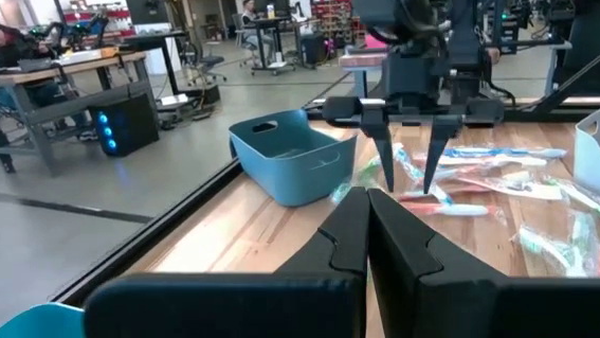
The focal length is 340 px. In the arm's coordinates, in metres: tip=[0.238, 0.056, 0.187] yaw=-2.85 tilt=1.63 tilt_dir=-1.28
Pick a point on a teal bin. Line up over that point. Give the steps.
Teal bin: at (295, 159)
Where the gripper would land: below the image
Offset right in the image ≈ -0.070 m
Offset up in the image ≈ 0.312 m
Image right, in the arm's axes = (cos(yaw), sin(yaw)) = (cos(-2.85), sin(-2.85)) = (-0.958, -0.287)
Image up, in the arm's axes = (-sin(yaw), cos(yaw)) = (0.287, -0.958)
Move = offset right · image right + offset up · image up = -0.070 · (-0.958, -0.287) + 0.312 · (0.287, -0.958) = (0.157, -0.279) m
New position = tip + move = (0.238, 0.056) + (0.157, -0.279) = (0.395, -0.223) m
Length of the move = √(0.157² + (-0.279)²) = 0.320 m
Lined up before the move (within 0.02 m)? 0.320 ≥ 0.02, so no
